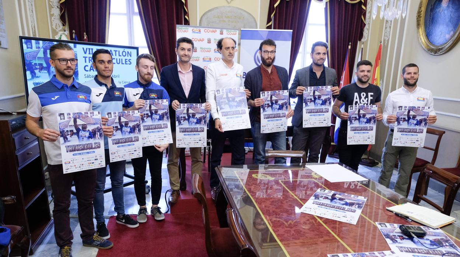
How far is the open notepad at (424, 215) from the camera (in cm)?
134.9
